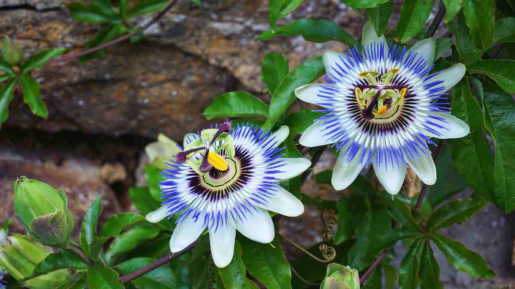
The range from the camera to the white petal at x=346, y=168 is 33.9 centimeters.
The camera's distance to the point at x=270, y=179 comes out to 33.8 centimeters.
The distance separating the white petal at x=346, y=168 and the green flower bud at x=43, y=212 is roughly 14.4 centimeters.
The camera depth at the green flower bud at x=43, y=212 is 34.7 centimeters.
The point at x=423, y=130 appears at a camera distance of 33.2 centimeters.
